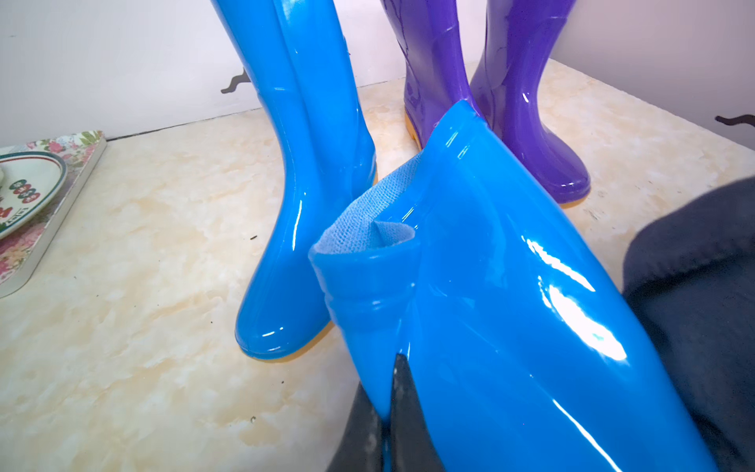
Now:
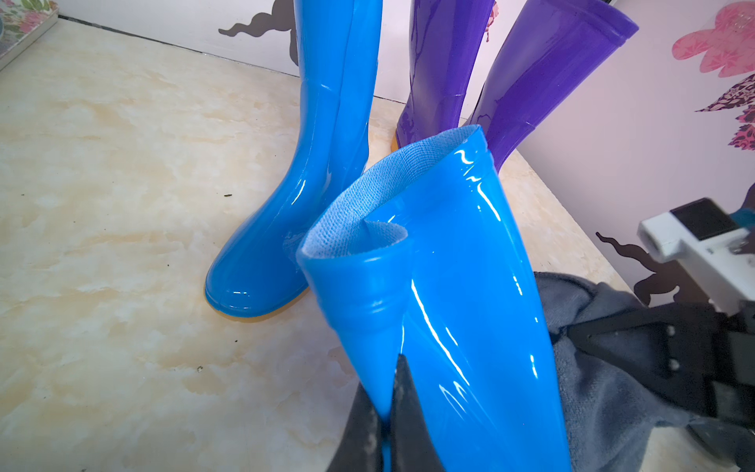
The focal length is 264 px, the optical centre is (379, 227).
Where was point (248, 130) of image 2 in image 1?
[262, 169]
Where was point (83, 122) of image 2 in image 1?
[132, 217]
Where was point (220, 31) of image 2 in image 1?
[222, 91]
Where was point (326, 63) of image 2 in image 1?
[268, 63]
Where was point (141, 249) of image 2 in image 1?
[188, 313]
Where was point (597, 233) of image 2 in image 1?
[717, 117]
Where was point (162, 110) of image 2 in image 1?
[189, 182]
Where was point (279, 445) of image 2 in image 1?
out of view
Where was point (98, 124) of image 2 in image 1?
[143, 215]
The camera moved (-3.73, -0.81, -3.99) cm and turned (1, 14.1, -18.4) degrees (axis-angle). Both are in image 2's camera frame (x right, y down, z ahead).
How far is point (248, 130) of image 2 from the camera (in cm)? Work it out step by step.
In image 1: (262, 169)
Lens distortion: small
Corrected for the turn = (262, 169) rotated by (-1, -14.1, 18.4) degrees = (204, 116)
Shift in x = 204 − 248 = -44 px
Pixels from centre = 204 − 379 = -175 px
Depth = (focal length × move right − pixels from centre × move ahead) / shift = (264 × (-3.73) − (-175) × (-3.99)) / (-44) = (-984.72 − 698.25) / (-44) = -1682.97 / (-44) = 38.2 cm
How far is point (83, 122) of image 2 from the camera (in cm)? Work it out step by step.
In image 1: (132, 217)
Lens distortion: small
Corrected for the turn = (132, 217) rotated by (-1, -14.1, 18.4) degrees = (-5, 103)
Shift in x = -5 − 83 = -88 px
Pixels from centre = -5 − 379 = -384 px
Depth = (focal length × move right − pixels from centre × move ahead) / shift = (264 × (-3.73) − (-384) × (-3.99)) / (-88) = (-984.72 − 1532.16) / (-88) = -2516.88 / (-88) = 28.6 cm
